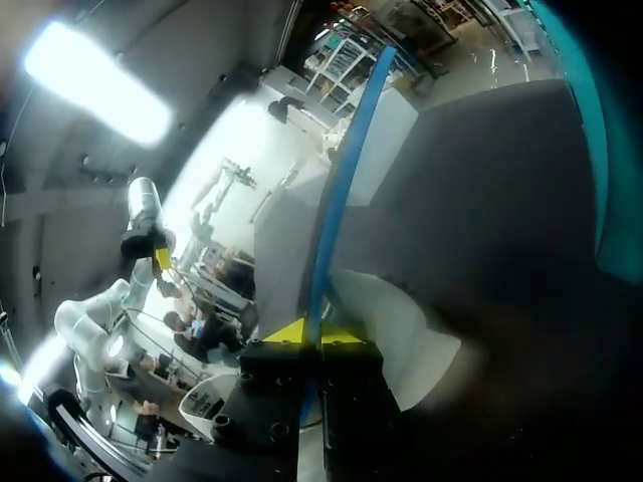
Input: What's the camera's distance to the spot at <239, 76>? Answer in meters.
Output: 3.618 meters
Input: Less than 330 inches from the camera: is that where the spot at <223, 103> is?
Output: yes
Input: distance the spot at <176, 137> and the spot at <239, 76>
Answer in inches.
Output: 80.3 inches
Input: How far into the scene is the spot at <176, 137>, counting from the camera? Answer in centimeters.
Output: 345.5 centimeters
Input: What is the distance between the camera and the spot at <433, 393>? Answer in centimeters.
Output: 12.1 centimeters
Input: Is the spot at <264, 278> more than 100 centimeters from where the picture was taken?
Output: no
